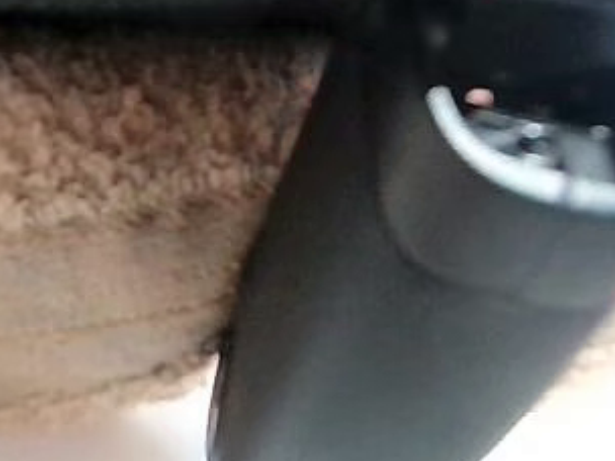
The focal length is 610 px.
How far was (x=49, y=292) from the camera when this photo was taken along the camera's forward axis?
7.5cm

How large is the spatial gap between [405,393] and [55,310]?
0.044 metres

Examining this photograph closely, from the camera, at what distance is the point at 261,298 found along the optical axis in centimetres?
7.2

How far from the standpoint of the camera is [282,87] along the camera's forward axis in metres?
0.071

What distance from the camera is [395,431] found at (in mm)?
70

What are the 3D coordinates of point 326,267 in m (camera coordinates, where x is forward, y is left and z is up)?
(0.063, -0.002, -0.004)

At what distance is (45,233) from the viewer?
0.070m

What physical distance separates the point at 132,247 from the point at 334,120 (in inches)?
1.20

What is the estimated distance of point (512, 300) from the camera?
5.8 cm

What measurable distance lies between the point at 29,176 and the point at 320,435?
45mm

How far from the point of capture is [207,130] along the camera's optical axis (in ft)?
0.231

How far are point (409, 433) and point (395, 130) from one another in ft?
0.115

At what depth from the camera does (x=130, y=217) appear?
0.233 ft

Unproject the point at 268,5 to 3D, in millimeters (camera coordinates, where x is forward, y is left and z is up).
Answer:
(60, 4, 22)

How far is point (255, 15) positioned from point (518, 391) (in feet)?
0.153

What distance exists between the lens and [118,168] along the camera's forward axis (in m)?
0.069

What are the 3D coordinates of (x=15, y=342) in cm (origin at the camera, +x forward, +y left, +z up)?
(8.1, 4.1, -1.6)
